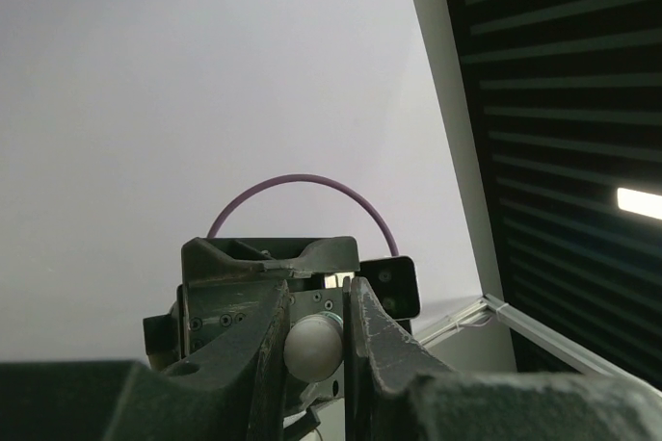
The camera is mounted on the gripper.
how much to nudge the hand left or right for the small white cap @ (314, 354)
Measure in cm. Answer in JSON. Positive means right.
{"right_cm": -0.2}

